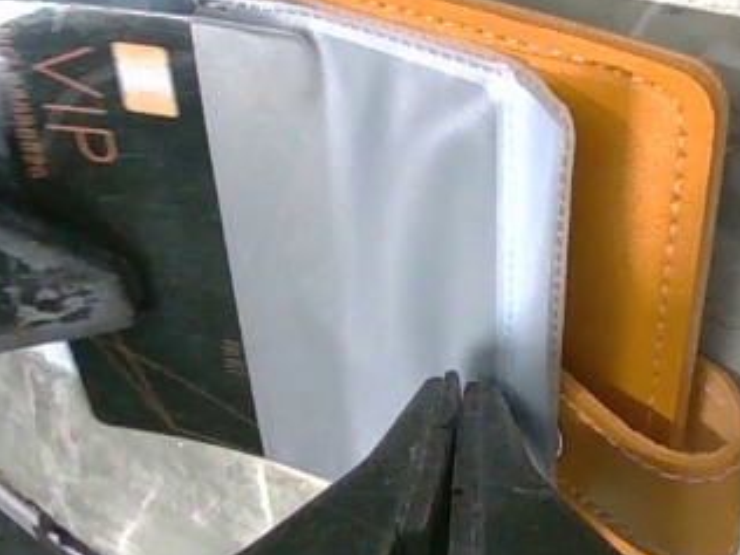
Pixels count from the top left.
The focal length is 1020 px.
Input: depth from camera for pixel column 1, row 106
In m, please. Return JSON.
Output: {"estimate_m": 0.163}
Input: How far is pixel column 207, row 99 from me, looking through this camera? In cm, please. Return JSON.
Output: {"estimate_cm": 14.7}
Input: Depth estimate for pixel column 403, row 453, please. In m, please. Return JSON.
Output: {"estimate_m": 0.111}
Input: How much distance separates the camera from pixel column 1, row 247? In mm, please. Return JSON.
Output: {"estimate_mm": 169}
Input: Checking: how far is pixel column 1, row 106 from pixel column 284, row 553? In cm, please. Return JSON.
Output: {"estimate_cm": 10.4}
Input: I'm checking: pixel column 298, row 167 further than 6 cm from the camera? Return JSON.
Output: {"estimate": true}
